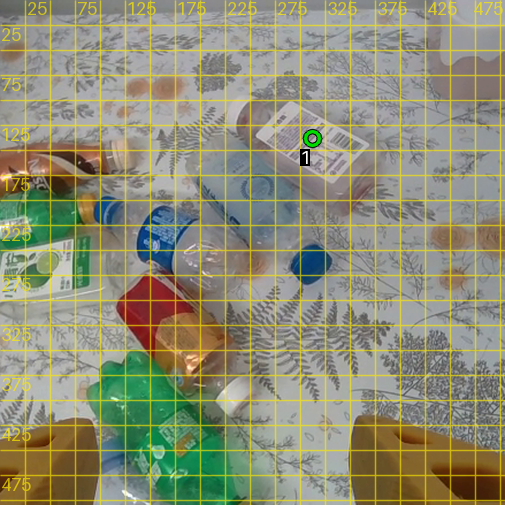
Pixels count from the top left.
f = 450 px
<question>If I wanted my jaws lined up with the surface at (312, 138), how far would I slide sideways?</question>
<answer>right 8.3 cm</answer>
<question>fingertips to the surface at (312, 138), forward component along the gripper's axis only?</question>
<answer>35.6 cm</answer>
